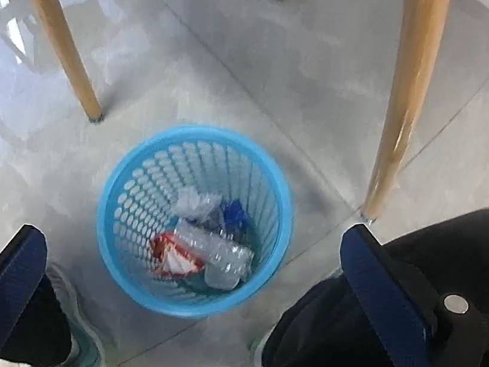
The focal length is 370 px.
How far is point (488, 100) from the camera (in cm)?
73.7
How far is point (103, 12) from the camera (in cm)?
112.7
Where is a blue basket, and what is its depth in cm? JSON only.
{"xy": [207, 157], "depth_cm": 59.1}
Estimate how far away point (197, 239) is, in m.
0.569
